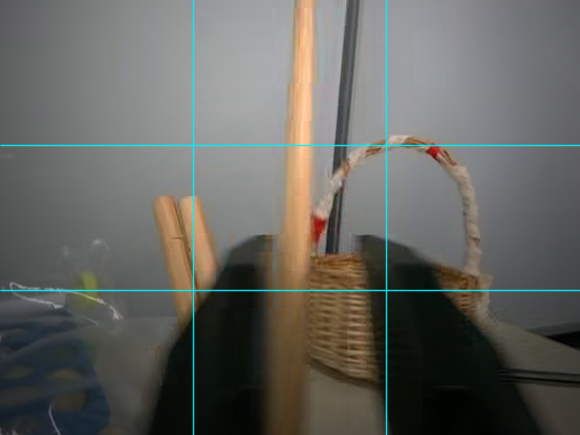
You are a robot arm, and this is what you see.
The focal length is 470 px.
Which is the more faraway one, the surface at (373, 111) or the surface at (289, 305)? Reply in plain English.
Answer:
the surface at (373, 111)
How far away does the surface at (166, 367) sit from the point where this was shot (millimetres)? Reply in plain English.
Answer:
Close to 65mm.
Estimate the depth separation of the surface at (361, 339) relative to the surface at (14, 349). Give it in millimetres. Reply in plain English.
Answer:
Around 130mm, I think.
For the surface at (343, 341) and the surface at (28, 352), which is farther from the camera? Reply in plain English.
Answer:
The surface at (343, 341) is further.
